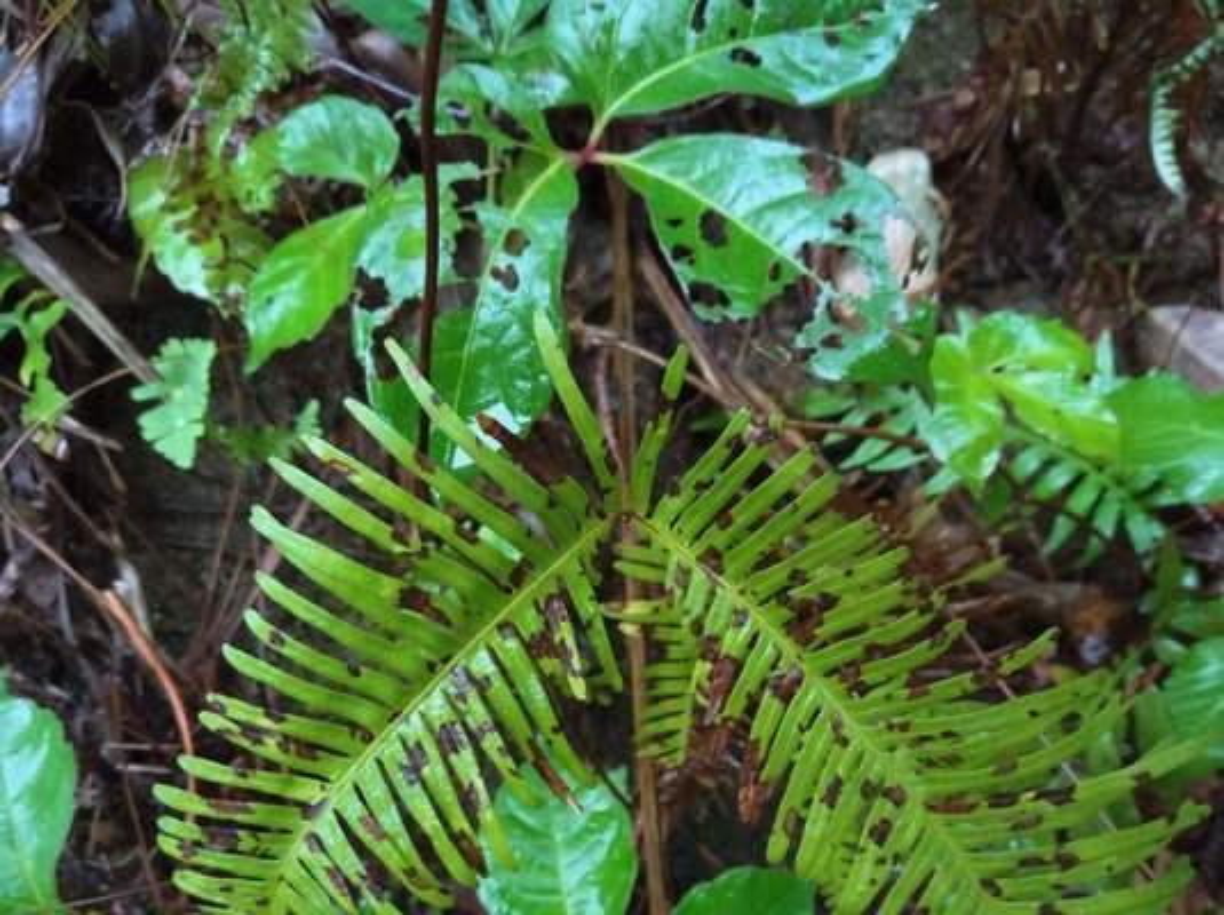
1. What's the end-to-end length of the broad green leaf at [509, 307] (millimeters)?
112 mm
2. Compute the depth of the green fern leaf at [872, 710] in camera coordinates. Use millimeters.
595 mm
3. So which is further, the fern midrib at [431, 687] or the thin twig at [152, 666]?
The thin twig
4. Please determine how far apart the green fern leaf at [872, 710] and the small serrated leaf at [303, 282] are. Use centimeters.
27 cm
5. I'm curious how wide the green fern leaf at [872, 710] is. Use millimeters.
93 mm
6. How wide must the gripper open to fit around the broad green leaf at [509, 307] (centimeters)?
4 cm
